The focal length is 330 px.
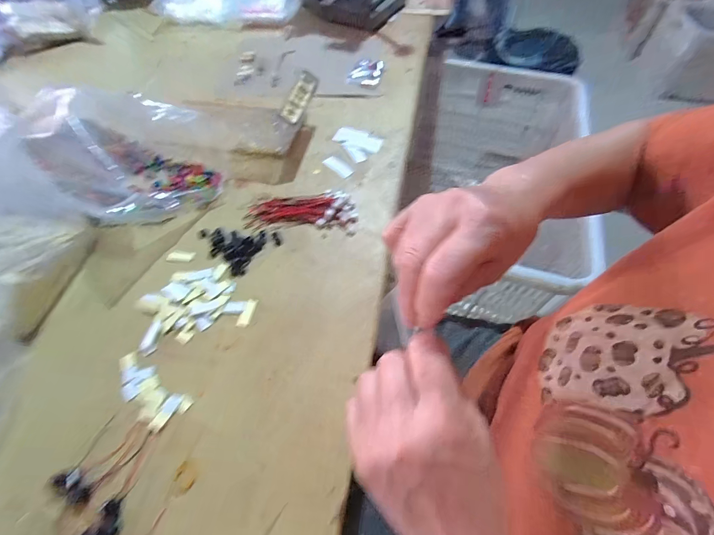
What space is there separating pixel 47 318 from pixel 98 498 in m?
0.18

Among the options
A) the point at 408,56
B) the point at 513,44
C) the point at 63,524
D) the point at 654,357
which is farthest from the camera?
the point at 513,44

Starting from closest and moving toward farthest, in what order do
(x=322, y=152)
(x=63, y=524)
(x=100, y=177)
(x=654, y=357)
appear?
(x=654, y=357)
(x=63, y=524)
(x=100, y=177)
(x=322, y=152)

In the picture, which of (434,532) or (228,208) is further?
(228,208)

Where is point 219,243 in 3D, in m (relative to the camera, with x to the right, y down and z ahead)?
(-0.161, -0.028, 0.381)

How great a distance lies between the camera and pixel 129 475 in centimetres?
25.8

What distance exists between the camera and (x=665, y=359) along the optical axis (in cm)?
20.5

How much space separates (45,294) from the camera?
0.33 m

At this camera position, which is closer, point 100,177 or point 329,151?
point 100,177

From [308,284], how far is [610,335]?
268mm

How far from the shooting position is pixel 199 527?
0.785 feet

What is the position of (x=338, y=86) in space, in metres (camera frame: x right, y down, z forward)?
(-0.031, -0.315, 0.564)

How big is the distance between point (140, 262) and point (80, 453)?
0.634 feet

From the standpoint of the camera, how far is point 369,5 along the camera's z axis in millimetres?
719

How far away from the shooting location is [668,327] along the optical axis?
0.21 m

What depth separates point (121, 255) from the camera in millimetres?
374

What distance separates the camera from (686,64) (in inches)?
71.80

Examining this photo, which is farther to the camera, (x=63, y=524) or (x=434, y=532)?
(x=63, y=524)

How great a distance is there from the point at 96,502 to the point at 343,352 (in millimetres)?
219

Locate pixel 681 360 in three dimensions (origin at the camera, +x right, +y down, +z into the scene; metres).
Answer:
(0.192, 0.055, 0.192)

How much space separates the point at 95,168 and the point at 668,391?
526 millimetres

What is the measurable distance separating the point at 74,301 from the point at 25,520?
0.601 feet

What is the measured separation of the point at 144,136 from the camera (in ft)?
1.48
